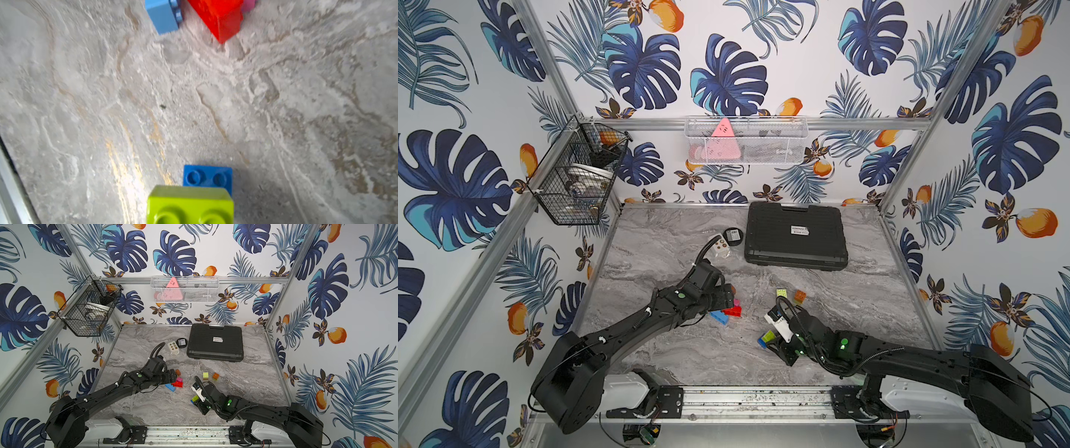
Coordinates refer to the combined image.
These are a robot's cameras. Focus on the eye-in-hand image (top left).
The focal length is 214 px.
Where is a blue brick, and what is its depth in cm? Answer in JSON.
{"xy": [207, 177], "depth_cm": 13.5}
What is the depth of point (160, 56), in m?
0.188
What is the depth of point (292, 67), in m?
0.160
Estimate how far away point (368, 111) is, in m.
0.142
